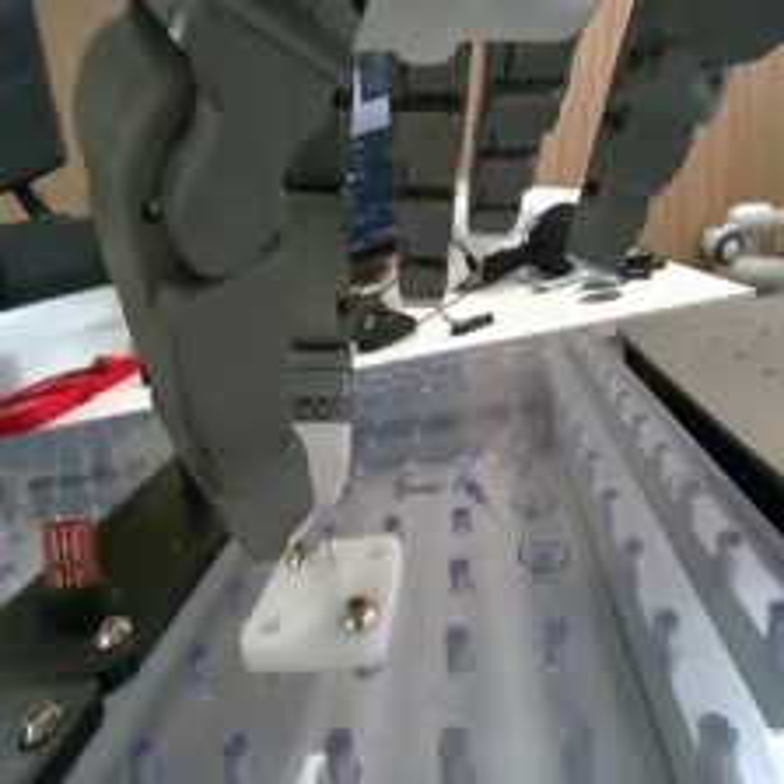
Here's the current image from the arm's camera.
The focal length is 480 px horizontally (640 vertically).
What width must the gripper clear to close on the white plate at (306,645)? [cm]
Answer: 4.1
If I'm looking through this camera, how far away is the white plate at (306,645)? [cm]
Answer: 12.1
